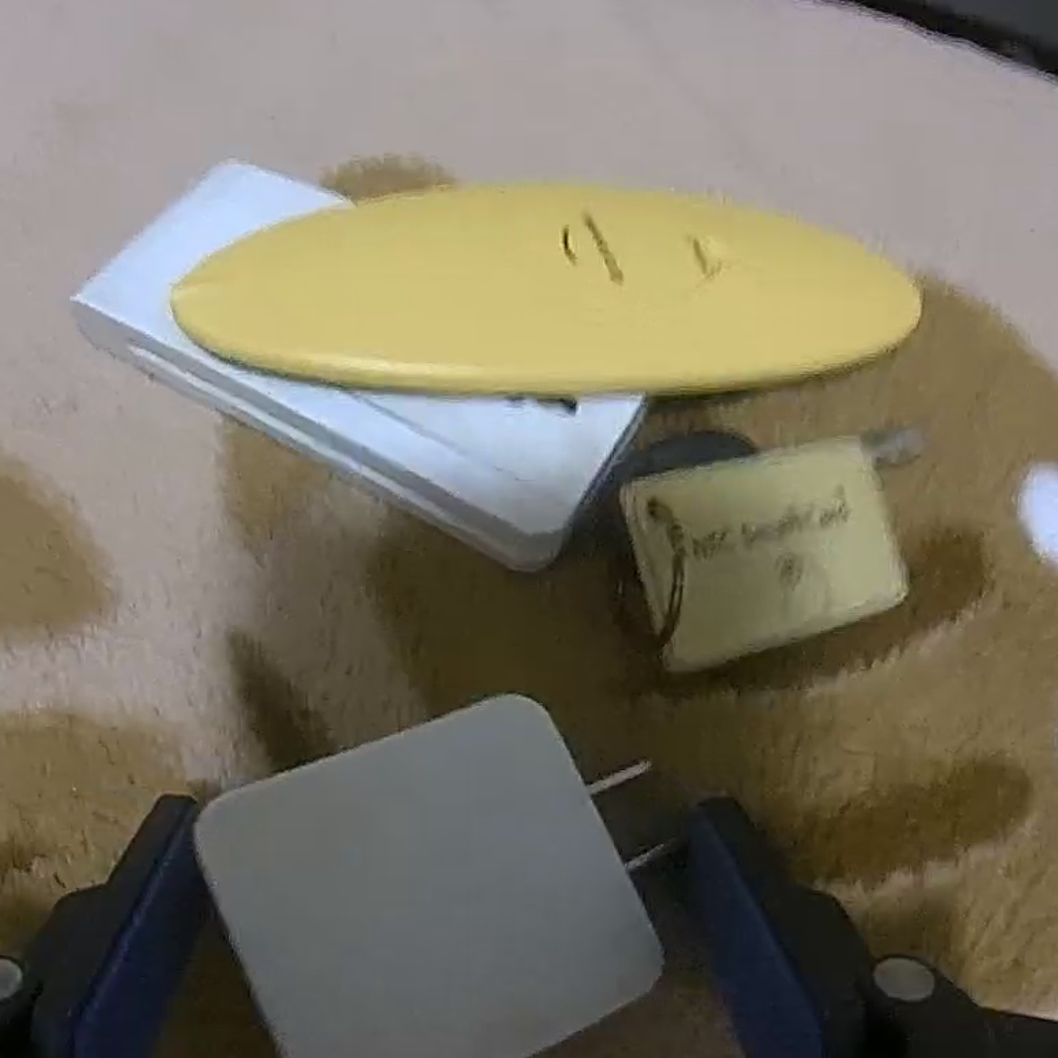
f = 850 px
### Could you figure out which of the white box and the grey charger is farther away?
the white box

### narrower than 4.5 cm, the card? Answer yes or no.
yes

### What's the camera's distance to the yellow oval lid?
13.5 cm

